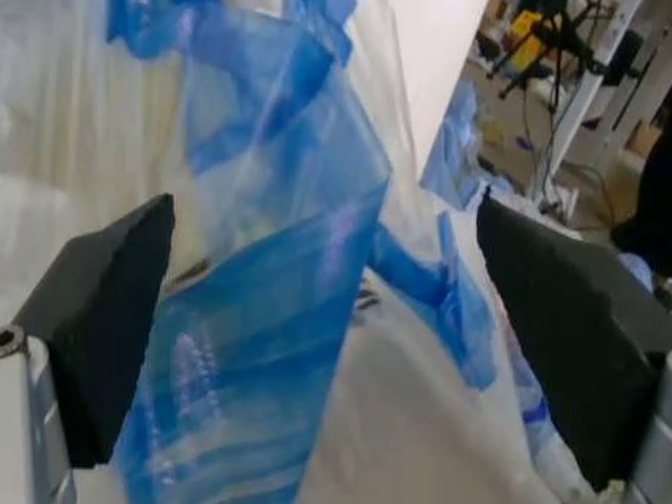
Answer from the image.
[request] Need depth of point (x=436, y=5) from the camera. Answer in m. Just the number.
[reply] 0.509
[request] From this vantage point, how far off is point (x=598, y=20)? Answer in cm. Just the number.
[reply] 212.5
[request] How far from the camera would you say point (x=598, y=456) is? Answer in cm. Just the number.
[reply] 9.9
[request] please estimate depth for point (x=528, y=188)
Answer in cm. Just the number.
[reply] 165.3
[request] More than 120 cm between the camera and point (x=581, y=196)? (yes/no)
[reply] Yes
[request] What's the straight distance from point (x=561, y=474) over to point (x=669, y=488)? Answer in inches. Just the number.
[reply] 32.4
